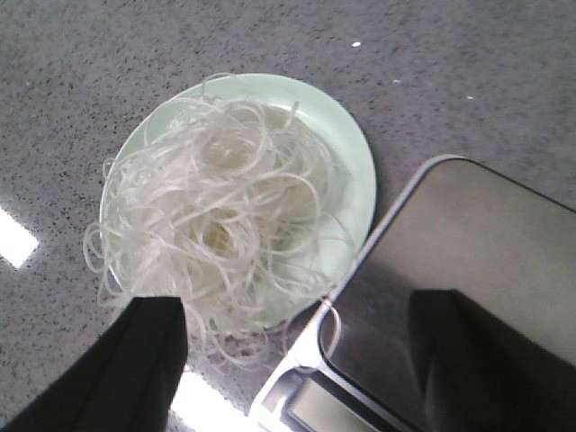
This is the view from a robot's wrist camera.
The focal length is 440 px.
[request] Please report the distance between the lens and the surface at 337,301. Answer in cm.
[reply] Its depth is about 24.1cm.
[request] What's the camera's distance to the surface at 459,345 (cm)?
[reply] I'd estimate 8.7cm.
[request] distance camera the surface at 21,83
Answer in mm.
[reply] Around 385mm.
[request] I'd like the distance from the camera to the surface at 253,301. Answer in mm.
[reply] It's 264mm away.
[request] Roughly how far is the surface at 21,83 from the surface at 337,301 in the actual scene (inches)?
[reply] roughly 13.1in
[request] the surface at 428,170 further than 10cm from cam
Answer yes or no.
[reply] Yes.
